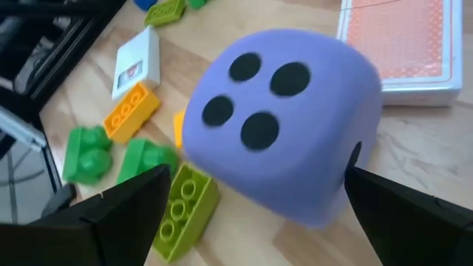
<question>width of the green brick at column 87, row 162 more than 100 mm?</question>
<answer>no</answer>
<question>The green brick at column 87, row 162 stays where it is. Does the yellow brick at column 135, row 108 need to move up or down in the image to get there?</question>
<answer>down</answer>
